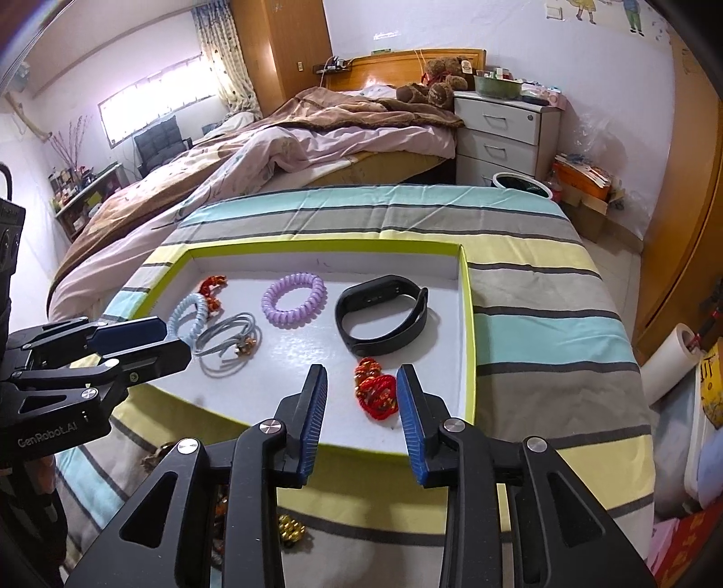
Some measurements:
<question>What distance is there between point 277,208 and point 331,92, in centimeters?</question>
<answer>188.1 centimeters.</answer>
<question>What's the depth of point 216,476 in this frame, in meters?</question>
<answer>0.062 meters.</answer>
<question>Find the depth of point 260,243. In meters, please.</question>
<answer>0.240 meters.</answer>
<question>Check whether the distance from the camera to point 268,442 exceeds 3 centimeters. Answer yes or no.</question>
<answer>Yes.</answer>
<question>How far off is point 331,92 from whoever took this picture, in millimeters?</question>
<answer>1597 millimeters.</answer>
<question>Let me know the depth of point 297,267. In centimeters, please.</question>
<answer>24.7 centimeters.</answer>
